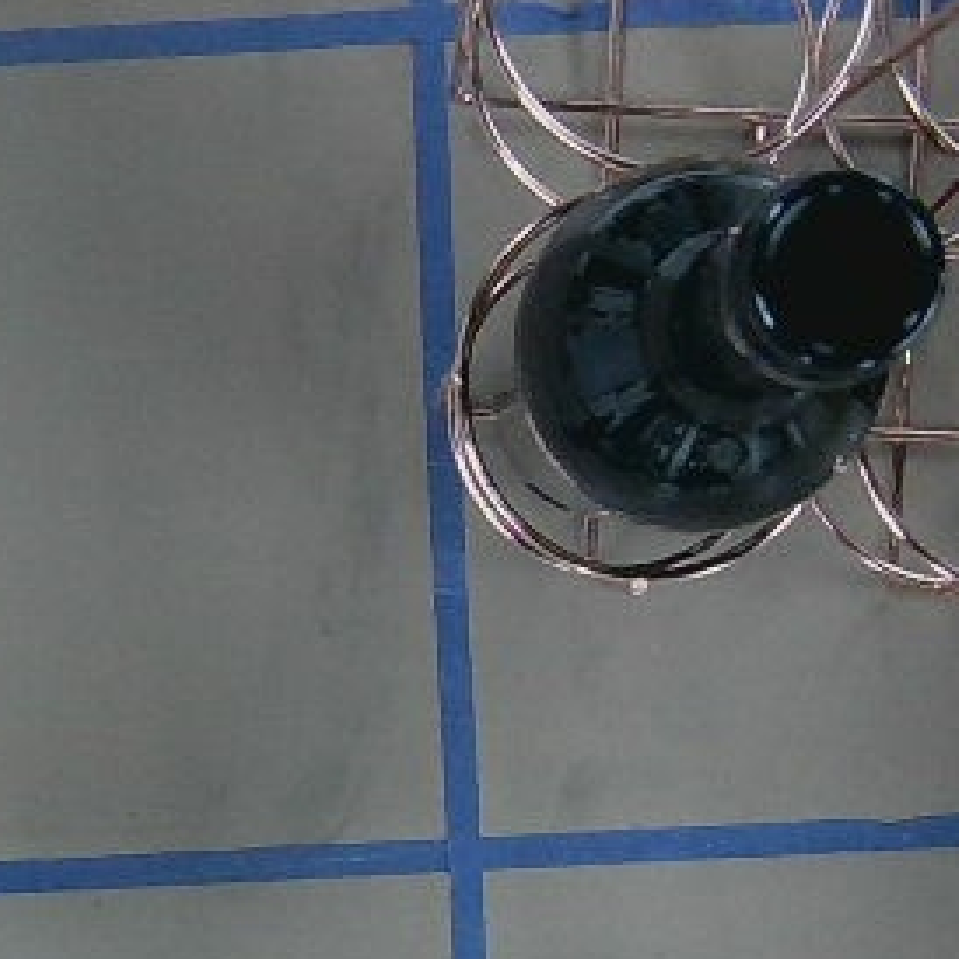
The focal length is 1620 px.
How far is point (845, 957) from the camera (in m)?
0.471
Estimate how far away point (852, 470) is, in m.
0.463
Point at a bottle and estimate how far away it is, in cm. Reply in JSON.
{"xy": [715, 313], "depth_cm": 24.4}
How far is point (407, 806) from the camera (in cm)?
46.9
